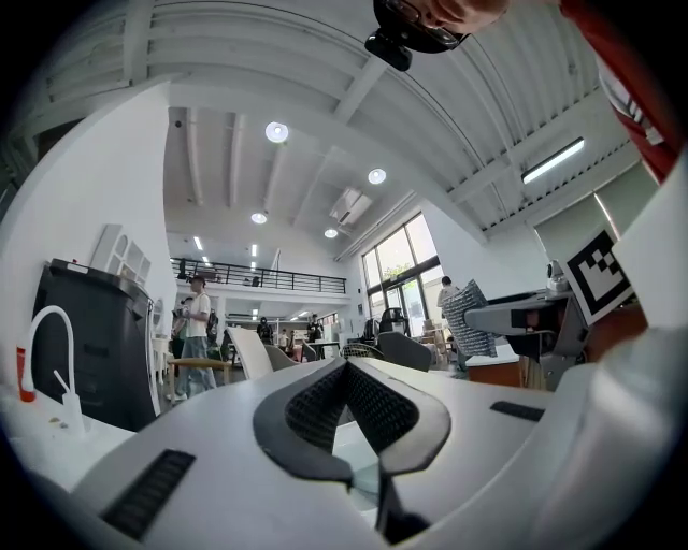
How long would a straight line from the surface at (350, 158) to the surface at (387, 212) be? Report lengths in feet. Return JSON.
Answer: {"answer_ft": 6.6}
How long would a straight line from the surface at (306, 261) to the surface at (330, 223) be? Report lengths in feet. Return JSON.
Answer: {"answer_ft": 6.2}
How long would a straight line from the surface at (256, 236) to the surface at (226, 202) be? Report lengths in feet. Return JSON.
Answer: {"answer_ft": 6.2}
